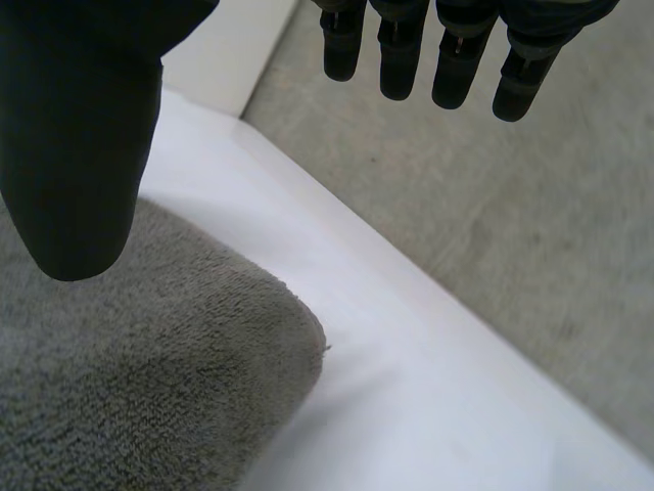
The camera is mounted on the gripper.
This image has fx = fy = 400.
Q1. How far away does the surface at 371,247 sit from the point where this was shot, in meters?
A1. about 0.640 meters

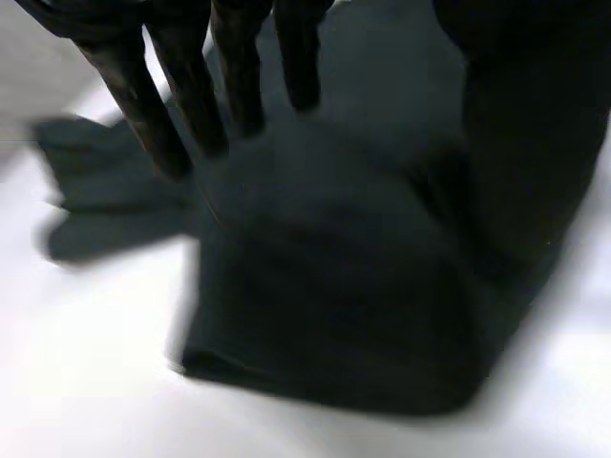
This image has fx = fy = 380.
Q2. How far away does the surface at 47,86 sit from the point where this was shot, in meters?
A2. about 0.682 meters

